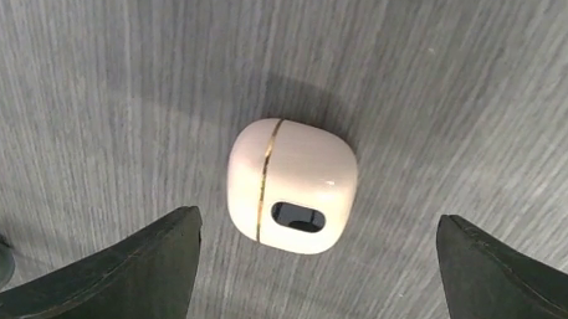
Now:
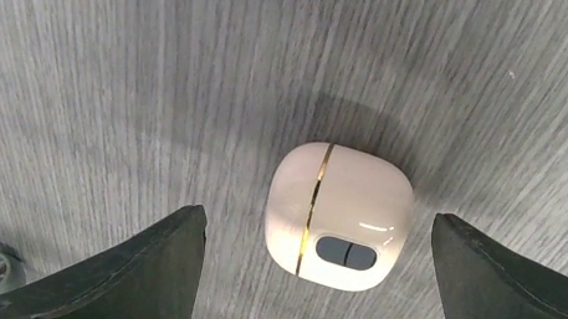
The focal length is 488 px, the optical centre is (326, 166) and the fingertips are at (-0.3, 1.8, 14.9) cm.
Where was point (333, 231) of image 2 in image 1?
[286, 197]
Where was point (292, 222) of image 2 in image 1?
[249, 191]
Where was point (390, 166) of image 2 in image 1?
[336, 138]
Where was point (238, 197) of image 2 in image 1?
[205, 174]
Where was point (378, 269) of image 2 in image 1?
[329, 232]
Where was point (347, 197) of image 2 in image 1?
[298, 166]
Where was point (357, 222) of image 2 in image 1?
[307, 188]
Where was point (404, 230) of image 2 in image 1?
[350, 194]
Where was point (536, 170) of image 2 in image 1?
[463, 137]
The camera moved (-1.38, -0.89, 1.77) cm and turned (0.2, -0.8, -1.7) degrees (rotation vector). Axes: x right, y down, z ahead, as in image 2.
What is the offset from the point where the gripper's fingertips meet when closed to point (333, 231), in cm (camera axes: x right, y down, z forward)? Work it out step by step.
In image 1: (286, 197)
Lens distortion: small
Corrected for the turn = (286, 197) rotated by (-0.2, 0.8, 1.7) degrees = (292, 198)
Shift in x = 292 - 333 = -41 px
Pixels from centre = 292 - 326 = -34 px
Depth = (focal length * move right - pixels from centre * move ahead) / shift = (488 * (-1.38) - (-34) * 1.77) / (-41) = (-673.44 - (-60.18)) / (-41) = -613.26 / (-41) = 15.0 cm
Right of the camera = (x - centre x) * depth / focal length = (333 - 326) * 15.0 / 488 = 0.2 cm
Down from the camera = (y - centre y) * depth / focal length = (231 - 166) * 15.0 / 488 = 2.0 cm
Offset = (right, down, depth) - fingertips = (0.2, 2.0, 15.0) - (-0.3, 1.8, 14.9) = (0.5, 0.2, 0.1) cm
Is that point where the fingertips would close? yes
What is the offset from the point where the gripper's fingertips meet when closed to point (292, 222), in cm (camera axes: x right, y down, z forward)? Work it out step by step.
In image 1: (249, 191)
Lens distortion: small
Corrected for the turn = (249, 191) rotated by (-0.2, 0.8, 1.7) degrees = (255, 190)
Shift in x = 255 - 292 = -37 px
Pixels from centre = 255 - 326 = -71 px
Depth = (focal length * move right - pixels from centre * move ahead) / shift = (488 * (-1.38) - (-71) * 1.77) / (-37) = (-673.44 - (-125.67)) / (-37) = -547.77 / (-37) = 14.8 cm
Right of the camera = (x - centre x) * depth / focal length = (292 - 326) * 14.8 / 488 = -1.0 cm
Down from the camera = (y - centre y) * depth / focal length = (222 - 166) * 14.8 / 488 = 1.7 cm
Offset = (right, down, depth) - fingertips = (-1.0, 1.7, 14.8) - (-0.3, 1.8, 14.9) = (-0.7, -0.1, -0.1) cm
Is that point where the fingertips would close? yes
